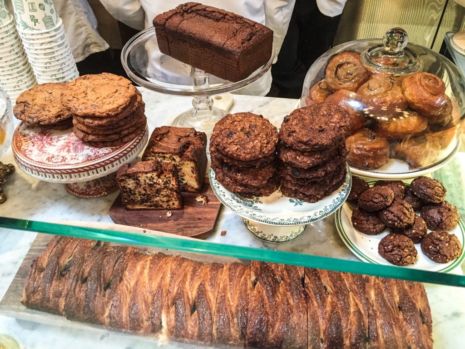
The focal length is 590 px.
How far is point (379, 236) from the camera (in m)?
0.962
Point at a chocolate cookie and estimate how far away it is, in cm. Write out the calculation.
Position in the image: (98, 95)
Edge pixels: (61, 98), (136, 92)
Apparent span = sqrt((136 - 61)^2 + (98 - 92)^2) = 75 px
Physical span ≈ 12.9 cm
Distance = focal length * physical span / apparent span = 590 * 12.9 / 75 = 101.5 cm
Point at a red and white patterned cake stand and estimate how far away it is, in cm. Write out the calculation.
Position in the image: (72, 159)
Edge pixels: (12, 150), (133, 159)
Apparent span = sqrt((133 - 12)^2 + (159 - 150)^2) = 121 px
Physical span ≈ 20.9 cm
Distance = focal length * physical span / apparent span = 590 * 20.9 / 121 = 101.9 cm
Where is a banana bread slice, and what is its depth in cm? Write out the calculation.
Position in the image: (180, 154)
Edge pixels: (155, 128), (205, 179)
Apparent span = sqrt((205 - 155)^2 + (179 - 128)^2) = 71 px
Physical span ≈ 13.0 cm
Distance = focal length * physical span / apparent span = 590 * 13.0 / 71 = 108.0 cm
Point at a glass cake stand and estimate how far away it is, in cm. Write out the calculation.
Position in the image: (179, 80)
Edge pixels: (122, 51), (225, 112)
Apparent span = sqrt((225 - 122)^2 + (112 - 51)^2) = 120 px
Physical span ≈ 23.9 cm
Distance = focal length * physical span / apparent span = 590 * 23.9 / 120 = 117.5 cm
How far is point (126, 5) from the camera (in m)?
1.322
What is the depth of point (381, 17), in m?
1.300
